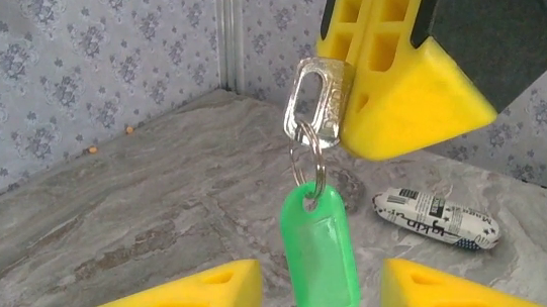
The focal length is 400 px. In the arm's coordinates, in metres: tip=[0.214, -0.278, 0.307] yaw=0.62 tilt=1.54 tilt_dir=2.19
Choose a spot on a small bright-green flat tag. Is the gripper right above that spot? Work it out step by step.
Small bright-green flat tag: pixel (321, 263)
Where the gripper would land: below the picture
Offset right in the picture ≈ 0.000 m
Offset up in the picture ≈ 0.014 m
Picture right, in the arm's axes = (cos(yaw), sin(yaw)) = (cos(0.62), sin(0.62)) = (0.814, 0.581)
Picture up, in the arm's axes = (-sin(yaw), cos(yaw)) = (-0.581, 0.814)
Move = offset right * picture right + offset up * picture up = 0.000 * (0.814, 0.581) + 0.014 * (-0.581, 0.814) = (-0.008, 0.011) m
Goal = tip + move = (0.214, -0.278) + (-0.008, 0.011) = (0.206, -0.267) m
Length of the move = sqrt((-0.008)^2 + 0.011^2) = 0.014 m
Lined up (within 0.02 m)? 0.014 < 0.02, so yes
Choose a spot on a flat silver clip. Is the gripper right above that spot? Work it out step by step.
Flat silver clip: pixel (323, 102)
Where the gripper would land: below the picture
Offset right in the picture ≈ -0.001 m
Offset up in the picture ≈ 0.031 m
Picture right, in the arm's axes = (cos(yaw), sin(yaw)) = (cos(0.62), sin(0.62)) = (0.814, 0.581)
Picture up, in the arm's axes = (-sin(yaw), cos(yaw)) = (-0.581, 0.814)
Move = offset right * picture right + offset up * picture up = -0.001 * (0.814, 0.581) + 0.031 * (-0.581, 0.814) = (-0.019, 0.025) m
Goal = tip + move = (0.214, -0.278) + (-0.019, 0.025) = (0.195, -0.253) m
Length of the move = sqrt((-0.019)^2 + 0.025^2) = 0.031 m
Lined up (within 0.02 m)? 0.031 >= 0.02, so no
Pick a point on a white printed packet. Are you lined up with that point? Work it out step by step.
White printed packet: pixel (437, 219)
Where the gripper would land: below the picture
Offset right in the picture ≈ 0.158 m
Offset up in the picture ≈ 0.323 m
Picture right, in the arm's axes = (cos(yaw), sin(yaw)) = (cos(0.62), sin(0.62)) = (0.814, 0.581)
Picture up, in the arm's axes = (-sin(yaw), cos(yaw)) = (-0.581, 0.814)
Move = offset right * picture right + offset up * picture up = 0.158 * (0.814, 0.581) + 0.323 * (-0.581, 0.814) = (-0.059, 0.355) m
Goal = tip + move = (0.214, -0.278) + (-0.059, 0.355) = (0.155, 0.077) m
Length of the move = sqrt((-0.059)^2 + 0.355^2) = 0.360 m
Lined up (within 0.02 m)? 0.360 >= 0.02, so no
